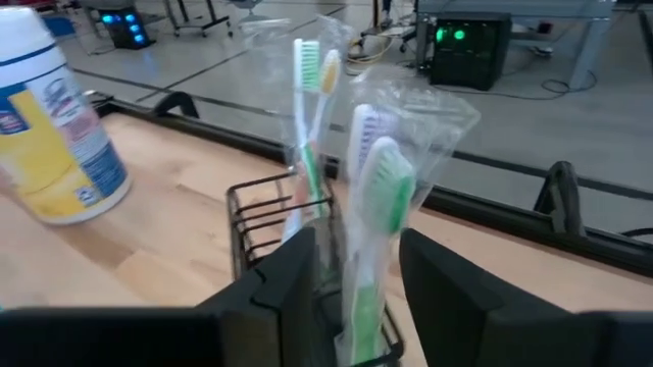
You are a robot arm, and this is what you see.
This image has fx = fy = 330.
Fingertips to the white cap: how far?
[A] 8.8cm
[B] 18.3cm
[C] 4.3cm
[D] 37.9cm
D

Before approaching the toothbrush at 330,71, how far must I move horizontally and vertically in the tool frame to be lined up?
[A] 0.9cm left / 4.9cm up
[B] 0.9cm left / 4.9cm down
A

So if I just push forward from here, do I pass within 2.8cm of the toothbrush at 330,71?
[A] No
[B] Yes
A

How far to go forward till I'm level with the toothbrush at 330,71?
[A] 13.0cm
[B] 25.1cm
A

